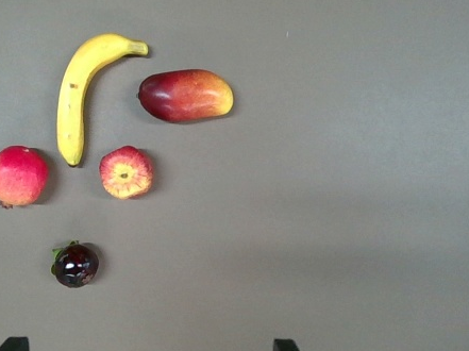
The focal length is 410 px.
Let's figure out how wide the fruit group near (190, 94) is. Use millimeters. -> Looks like 63 millimeters.
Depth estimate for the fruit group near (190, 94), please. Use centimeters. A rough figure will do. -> 52 centimeters from the camera.
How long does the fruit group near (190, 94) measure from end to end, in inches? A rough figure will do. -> It's 5 inches long.
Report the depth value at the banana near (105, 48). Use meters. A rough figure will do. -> The banana near (105, 48) sits about 0.54 meters away.
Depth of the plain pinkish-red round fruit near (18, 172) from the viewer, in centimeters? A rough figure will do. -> 53 centimeters from the camera.
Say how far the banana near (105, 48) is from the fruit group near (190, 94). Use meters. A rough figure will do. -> About 0.13 meters.
